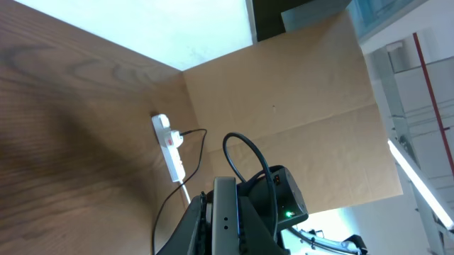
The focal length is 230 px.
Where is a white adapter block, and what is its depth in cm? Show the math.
Position in the image: (169, 137)
Edges: (161, 114), (183, 177)
Size in the image = sqrt((183 - 161)^2 + (177 - 114)^2) = 67 px
Physical size: about 20.8 cm
Depth = focal length * physical size / size in the image = 230 * 20.8 / 67 = 71.4 cm
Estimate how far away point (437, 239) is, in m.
2.715
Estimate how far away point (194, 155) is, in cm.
93.8
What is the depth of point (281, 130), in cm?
105.4
